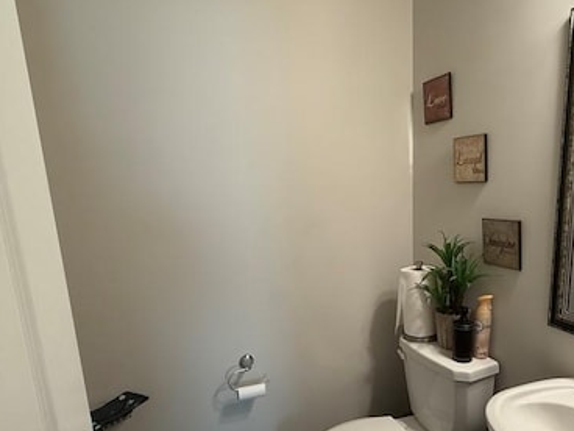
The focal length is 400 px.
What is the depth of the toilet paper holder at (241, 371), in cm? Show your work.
Edge pixels: (242, 354), (261, 396)
Actual size ≈ 19.0 cm
Size in the image = √((261 − 242)² + (396 − 354)²) = 46 px
Depth = focal length × actual size ÷ size in the image = 400 × 19.0 ÷ 46 = 165.2 cm
